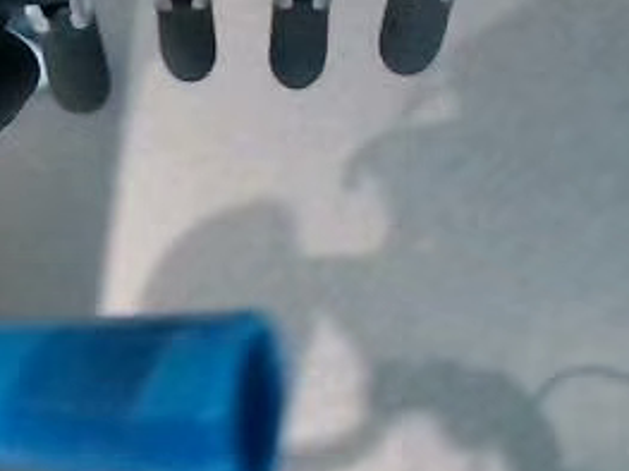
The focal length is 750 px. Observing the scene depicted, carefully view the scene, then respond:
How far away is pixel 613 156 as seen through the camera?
1.484ft

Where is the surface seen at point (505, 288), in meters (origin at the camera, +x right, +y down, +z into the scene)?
(0.108, 0.030, 0.454)

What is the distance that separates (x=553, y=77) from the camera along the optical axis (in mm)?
474

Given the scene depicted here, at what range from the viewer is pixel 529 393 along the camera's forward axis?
0.438m

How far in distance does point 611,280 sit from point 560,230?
37 millimetres

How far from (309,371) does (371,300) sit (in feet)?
0.196

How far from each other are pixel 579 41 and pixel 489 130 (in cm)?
7.2

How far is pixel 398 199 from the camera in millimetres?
487

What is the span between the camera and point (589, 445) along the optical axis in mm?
424

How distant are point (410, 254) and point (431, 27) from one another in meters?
0.307

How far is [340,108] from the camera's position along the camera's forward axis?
514mm

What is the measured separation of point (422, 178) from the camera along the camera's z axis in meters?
0.485

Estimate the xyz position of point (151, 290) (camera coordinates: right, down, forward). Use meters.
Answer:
(-0.116, 0.039, 0.527)

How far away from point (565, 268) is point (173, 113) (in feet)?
0.945

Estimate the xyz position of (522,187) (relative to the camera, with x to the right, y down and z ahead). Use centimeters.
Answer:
(12.0, -2.8, 46.4)

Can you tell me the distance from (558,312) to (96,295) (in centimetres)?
30.8

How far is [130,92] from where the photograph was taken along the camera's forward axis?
1.870 ft

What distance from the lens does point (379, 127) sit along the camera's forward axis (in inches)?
19.79
